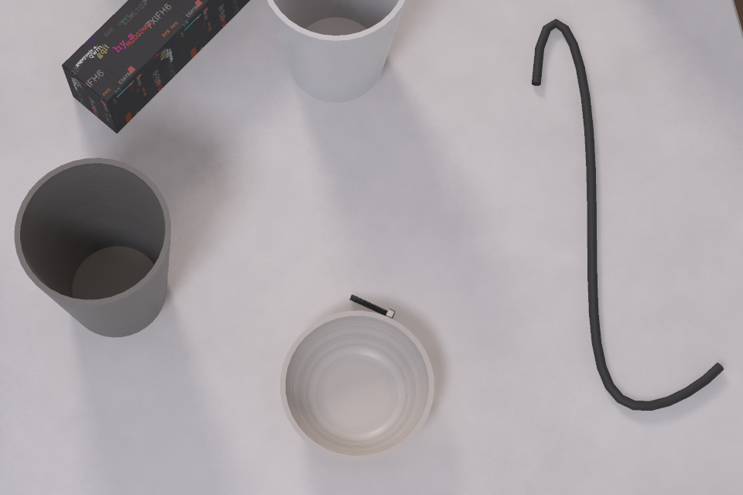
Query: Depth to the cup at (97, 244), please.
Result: 980 millimeters
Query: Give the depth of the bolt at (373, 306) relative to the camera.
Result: 980 millimeters
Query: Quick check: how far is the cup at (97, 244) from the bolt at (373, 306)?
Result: 162 millimeters
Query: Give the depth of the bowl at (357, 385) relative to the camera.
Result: 965 millimeters
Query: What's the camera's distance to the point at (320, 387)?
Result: 964 millimeters
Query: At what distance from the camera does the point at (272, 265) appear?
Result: 991 millimeters
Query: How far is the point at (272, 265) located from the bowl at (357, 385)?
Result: 87 millimeters
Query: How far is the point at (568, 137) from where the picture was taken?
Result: 1020 millimeters
